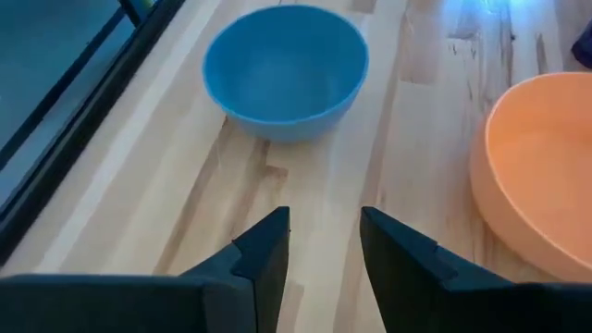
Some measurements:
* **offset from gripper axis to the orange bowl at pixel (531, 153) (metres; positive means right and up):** (0.209, -0.025)
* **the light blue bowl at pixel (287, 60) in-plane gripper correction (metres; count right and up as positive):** (-0.024, 0.056)
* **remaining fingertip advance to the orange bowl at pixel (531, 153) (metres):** 0.173
